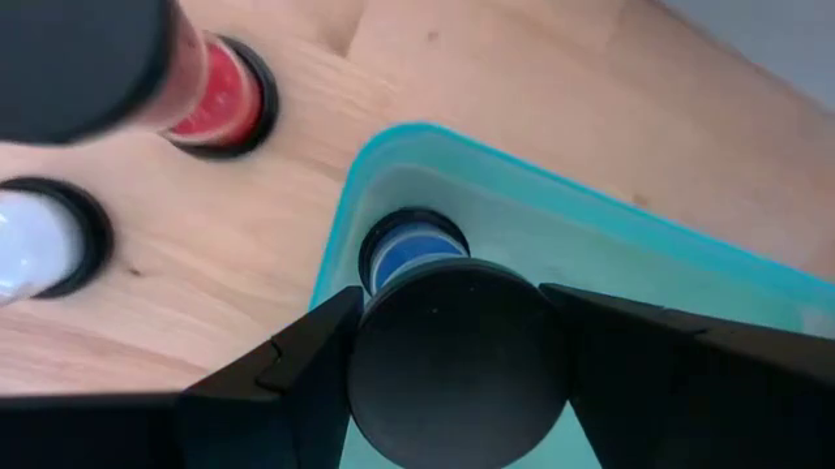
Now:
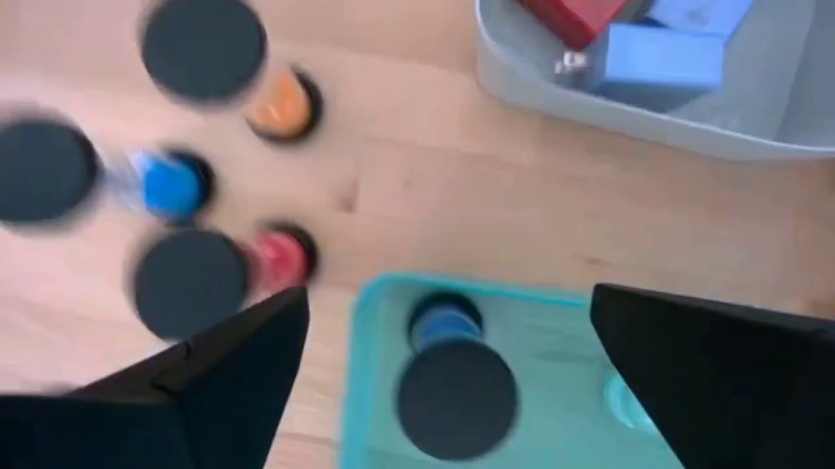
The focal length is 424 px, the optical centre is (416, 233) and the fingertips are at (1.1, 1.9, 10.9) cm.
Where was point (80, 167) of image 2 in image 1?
out of view
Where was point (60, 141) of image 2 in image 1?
out of view
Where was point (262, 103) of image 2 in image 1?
out of view
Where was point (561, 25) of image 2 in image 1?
out of view
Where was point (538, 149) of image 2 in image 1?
[614, 31]
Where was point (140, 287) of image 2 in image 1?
out of view
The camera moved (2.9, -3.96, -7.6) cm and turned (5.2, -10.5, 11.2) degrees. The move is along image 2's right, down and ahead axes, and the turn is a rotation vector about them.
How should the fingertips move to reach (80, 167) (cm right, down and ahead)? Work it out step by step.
Match in image 1: out of view, so can't triangulate
Estimated depth ≈ 15.7 cm
Right of the camera ≈ -12.6 cm
Down from the camera ≈ -2.5 cm
Offset = (right, down, depth) − fingertips = (-12.6, -2.5, 15.7) − (1.1, 1.9, 10.9) = (-13.7, -4.4, 4.8) cm
Between the fingers? no
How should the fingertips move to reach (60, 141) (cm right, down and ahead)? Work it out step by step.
Match in image 1: out of view, so can't triangulate
Estimated depth ≈ 15.7 cm
Right of the camera ≈ -13.3 cm
Down from the camera ≈ -3.5 cm
Offset = (right, down, depth) − fingertips = (-13.3, -3.5, 15.7) − (1.1, 1.9, 10.9) = (-14.4, -5.4, 4.8) cm
Between the fingers? no
